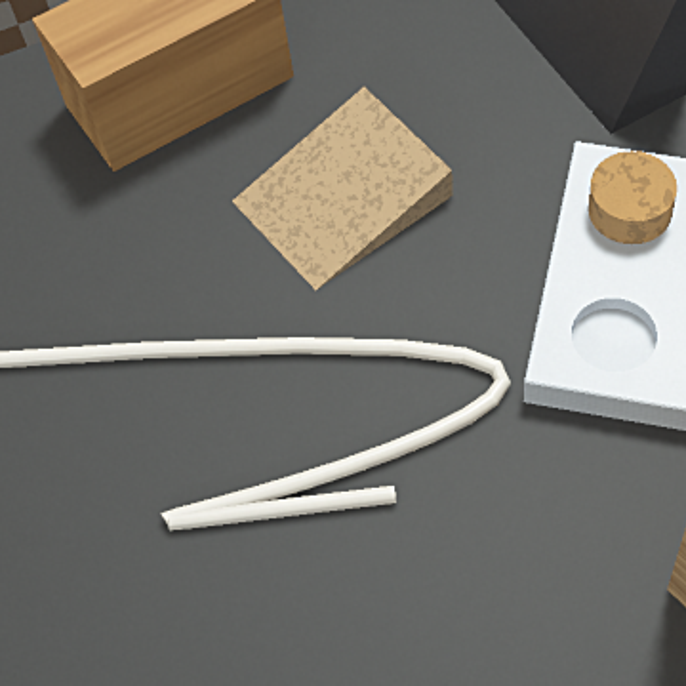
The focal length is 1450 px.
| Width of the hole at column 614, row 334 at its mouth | 2.4 centimeters |
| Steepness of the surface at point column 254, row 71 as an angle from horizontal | 90 deg |
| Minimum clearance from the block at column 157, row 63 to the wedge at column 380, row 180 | 2.7 centimeters |
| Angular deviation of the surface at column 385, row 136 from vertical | 76 deg |
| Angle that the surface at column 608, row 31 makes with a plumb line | 21 deg |
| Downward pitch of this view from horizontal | 59 deg |
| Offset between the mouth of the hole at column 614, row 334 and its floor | 0.6 centimeters |
